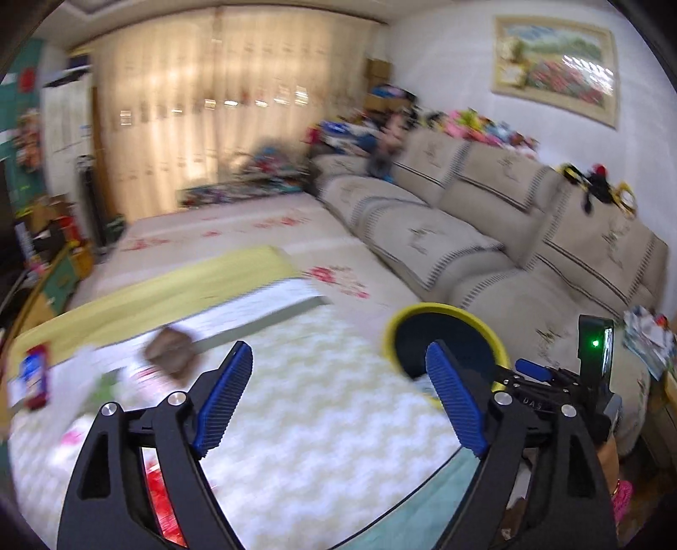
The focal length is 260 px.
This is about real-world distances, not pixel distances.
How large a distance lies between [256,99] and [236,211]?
1.26m

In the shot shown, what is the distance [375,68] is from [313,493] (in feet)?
10.40

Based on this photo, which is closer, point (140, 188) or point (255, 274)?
point (255, 274)

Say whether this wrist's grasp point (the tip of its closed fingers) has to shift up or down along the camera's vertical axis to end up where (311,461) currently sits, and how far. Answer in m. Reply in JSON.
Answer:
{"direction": "down", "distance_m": 0.143}

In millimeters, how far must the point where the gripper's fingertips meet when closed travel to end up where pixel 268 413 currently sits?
176

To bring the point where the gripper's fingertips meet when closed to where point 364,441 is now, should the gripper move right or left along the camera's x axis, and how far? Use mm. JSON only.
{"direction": "right", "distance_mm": 28}

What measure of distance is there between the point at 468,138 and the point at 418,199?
62.9 centimetres

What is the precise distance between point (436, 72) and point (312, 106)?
1.34 m

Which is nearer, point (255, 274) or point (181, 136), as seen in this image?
point (255, 274)

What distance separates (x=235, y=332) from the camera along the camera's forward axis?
13.06 inches

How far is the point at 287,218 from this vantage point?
1.94 metres

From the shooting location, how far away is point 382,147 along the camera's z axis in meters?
2.12

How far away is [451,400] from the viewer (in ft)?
0.28

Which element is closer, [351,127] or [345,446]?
[345,446]

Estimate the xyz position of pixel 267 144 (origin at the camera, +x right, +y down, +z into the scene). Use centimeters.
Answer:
(-74.2, -143.5, 244.7)

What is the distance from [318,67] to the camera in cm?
205.9

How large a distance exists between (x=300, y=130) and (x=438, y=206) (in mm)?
1745

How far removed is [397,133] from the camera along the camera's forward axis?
2.07 m

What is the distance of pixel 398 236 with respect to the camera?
1.30m

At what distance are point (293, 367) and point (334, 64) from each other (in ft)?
9.76

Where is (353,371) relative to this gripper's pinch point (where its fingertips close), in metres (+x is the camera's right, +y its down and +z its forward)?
(0.021, 0.078, 0.172)

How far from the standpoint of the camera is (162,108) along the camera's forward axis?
67.02 inches

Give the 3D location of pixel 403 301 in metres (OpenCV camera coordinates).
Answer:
(0.321, 0.108, 1.224)

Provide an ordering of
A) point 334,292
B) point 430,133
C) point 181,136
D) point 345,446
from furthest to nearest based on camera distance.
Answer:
1. point 181,136
2. point 430,133
3. point 334,292
4. point 345,446

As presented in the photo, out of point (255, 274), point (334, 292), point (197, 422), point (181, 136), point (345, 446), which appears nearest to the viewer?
point (197, 422)

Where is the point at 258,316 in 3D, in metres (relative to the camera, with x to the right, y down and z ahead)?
(-0.112, 0.054, 0.358)

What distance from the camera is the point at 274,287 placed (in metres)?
0.41
